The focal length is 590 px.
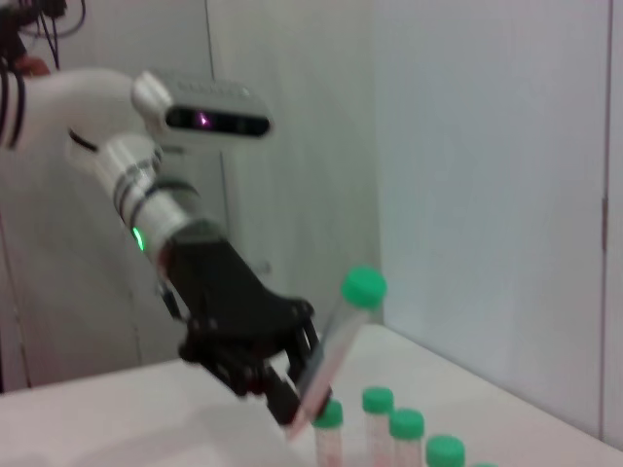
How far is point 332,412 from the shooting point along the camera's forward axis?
0.346 meters

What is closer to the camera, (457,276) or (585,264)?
(585,264)

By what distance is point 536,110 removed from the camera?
1.893ft

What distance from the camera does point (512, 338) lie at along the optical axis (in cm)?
65.5

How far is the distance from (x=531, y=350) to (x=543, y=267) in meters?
0.096

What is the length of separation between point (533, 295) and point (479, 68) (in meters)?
0.253

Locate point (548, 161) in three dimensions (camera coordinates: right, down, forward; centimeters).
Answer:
(22.1, -7.1, 57.0)

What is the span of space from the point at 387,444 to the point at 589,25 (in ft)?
1.287

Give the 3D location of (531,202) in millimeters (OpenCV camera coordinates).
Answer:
(215, -33, 600)

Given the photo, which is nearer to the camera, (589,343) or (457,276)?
(589,343)

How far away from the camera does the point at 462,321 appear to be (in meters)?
0.740

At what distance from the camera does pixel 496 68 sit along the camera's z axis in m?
0.626

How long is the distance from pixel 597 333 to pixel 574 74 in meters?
0.233

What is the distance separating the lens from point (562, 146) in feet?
1.811

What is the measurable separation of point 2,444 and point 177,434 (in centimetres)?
18.2

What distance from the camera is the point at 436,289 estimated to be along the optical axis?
2.572 feet

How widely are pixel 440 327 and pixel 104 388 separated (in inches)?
17.21

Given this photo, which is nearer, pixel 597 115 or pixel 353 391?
pixel 597 115

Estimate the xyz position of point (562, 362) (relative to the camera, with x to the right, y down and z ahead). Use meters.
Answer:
(0.239, 0.125, 0.583)

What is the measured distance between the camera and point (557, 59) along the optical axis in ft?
1.793

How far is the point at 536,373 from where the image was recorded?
2.042 feet
